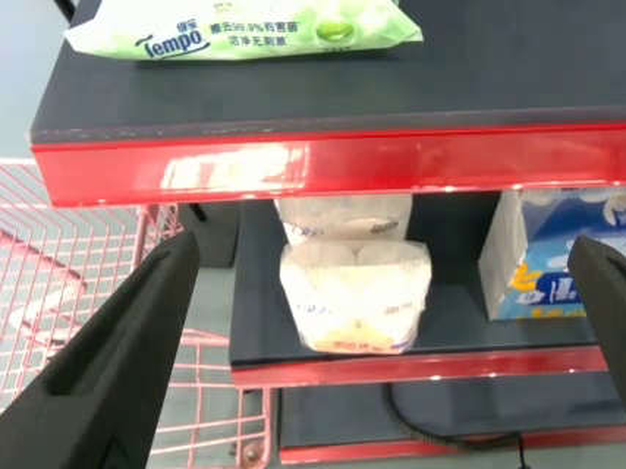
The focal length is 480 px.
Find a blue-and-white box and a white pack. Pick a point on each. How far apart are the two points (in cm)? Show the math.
Blue-and-white box: at (543, 219), depth ≈ 48.6 cm
White pack: at (356, 285), depth ≈ 51.2 cm
Gap across the image ≈ 20.1 cm
Depth gap = 51.2 − 48.6 = 2.6 cm
Straight-line distance = √(gap across the image² + depth gap²) = √(20.1² + 2.6²) = 20.3 cm
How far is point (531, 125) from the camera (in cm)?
26.4
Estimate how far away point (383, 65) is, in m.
0.288
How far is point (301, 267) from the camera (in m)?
0.519
